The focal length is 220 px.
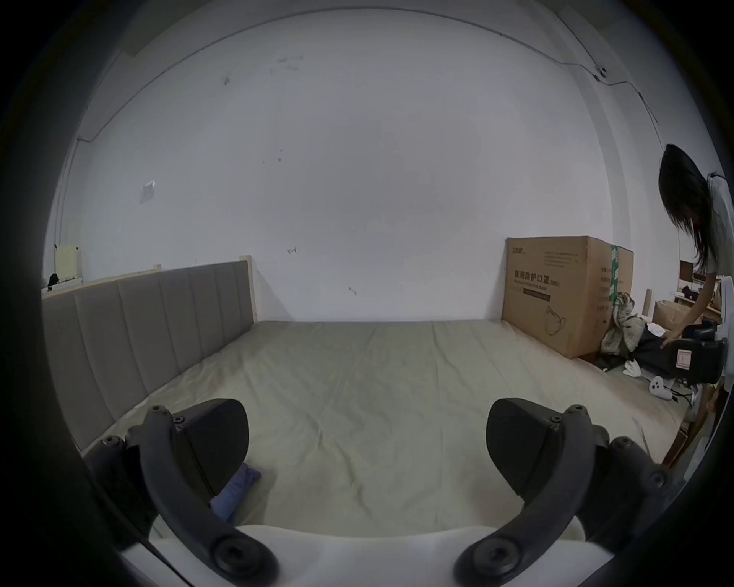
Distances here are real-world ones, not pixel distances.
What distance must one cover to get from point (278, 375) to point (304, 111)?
4.587 ft

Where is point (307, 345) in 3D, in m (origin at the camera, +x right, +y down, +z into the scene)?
(-0.251, 0.213, 0.864)

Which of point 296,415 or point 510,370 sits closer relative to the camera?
point 296,415

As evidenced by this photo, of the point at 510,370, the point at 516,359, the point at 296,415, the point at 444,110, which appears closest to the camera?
the point at 296,415

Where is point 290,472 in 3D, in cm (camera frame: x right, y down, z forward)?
(-13.9, 32.1, 28.6)

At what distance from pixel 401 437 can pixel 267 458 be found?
276 millimetres

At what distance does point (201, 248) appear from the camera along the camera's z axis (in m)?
1.112

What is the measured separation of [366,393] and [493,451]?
53.0 cm

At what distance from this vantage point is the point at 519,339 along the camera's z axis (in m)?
0.856

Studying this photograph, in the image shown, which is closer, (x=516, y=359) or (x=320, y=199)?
(x=516, y=359)

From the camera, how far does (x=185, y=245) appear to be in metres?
1.102

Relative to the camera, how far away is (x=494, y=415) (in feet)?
0.247

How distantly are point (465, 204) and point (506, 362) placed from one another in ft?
2.840

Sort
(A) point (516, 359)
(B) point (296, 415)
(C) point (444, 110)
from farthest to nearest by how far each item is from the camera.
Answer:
1. (C) point (444, 110)
2. (A) point (516, 359)
3. (B) point (296, 415)

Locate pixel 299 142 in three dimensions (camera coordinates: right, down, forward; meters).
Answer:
(-0.390, -0.871, 1.005)

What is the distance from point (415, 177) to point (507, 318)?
0.978 meters

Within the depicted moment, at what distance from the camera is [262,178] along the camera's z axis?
41.10 inches

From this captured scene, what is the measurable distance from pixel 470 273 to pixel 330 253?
2.629 feet

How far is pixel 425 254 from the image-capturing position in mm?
1140

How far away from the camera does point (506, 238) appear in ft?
3.652

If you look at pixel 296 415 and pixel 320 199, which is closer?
pixel 296 415

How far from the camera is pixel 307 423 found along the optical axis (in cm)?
42.5

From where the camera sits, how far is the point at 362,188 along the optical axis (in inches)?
42.10
